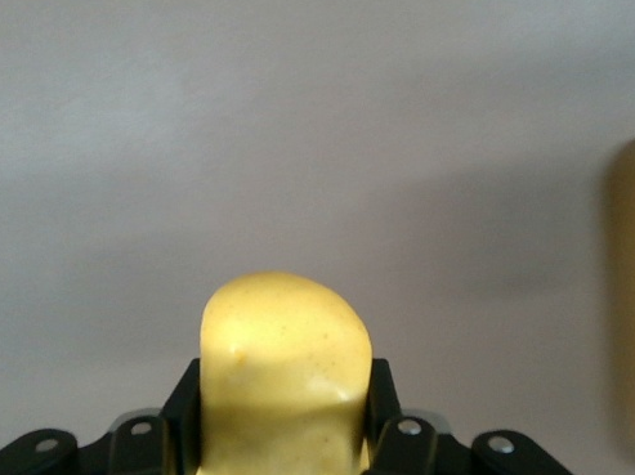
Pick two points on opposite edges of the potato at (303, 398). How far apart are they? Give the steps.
Real size ≈ 4.4 cm
Edges: (199, 395), (365, 400)
Size in the image = sqrt((365 - 199)^2 + (400 - 395)^2) = 166 px
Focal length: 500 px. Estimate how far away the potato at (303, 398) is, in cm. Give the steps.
Depth = focal length * real size / size in the image = 500 * 4.4 / 166 = 13.3 cm
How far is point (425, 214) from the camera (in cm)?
35.1
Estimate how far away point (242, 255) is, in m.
0.368
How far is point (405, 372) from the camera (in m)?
0.379
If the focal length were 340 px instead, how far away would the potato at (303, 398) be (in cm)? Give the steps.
Depth = focal length * real size / size in the image = 340 * 4.4 / 166 = 9.0 cm
